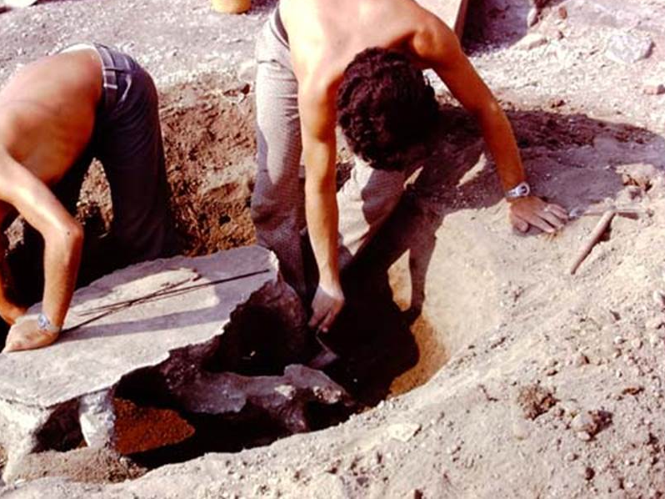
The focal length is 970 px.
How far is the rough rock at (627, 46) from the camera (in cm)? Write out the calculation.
Opposite edges: (607, 47), (654, 47)
True size ≈ 26.7 cm
Size in pixels = 654 - 607 = 47 px
Depth = focal length × true size / size in pixels = 970 × 26.7 / 47 = 551.0 cm
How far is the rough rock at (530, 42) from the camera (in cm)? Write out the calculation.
Opposite edges: (514, 47), (546, 36)
True size ≈ 19.9 cm
Size in pixels = √((546 - 514)² + (47 - 36)²) = 34 px
Depth = focal length × true size / size in pixels = 970 × 19.9 / 34 = 567.7 cm
